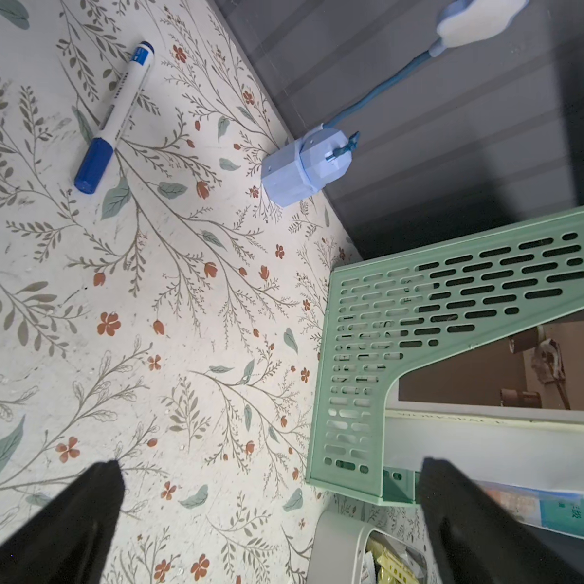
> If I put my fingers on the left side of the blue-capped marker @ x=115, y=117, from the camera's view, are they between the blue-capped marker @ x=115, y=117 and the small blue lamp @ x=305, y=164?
No.
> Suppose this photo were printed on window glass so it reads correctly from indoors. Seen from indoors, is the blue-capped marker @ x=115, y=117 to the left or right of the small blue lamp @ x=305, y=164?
Left.
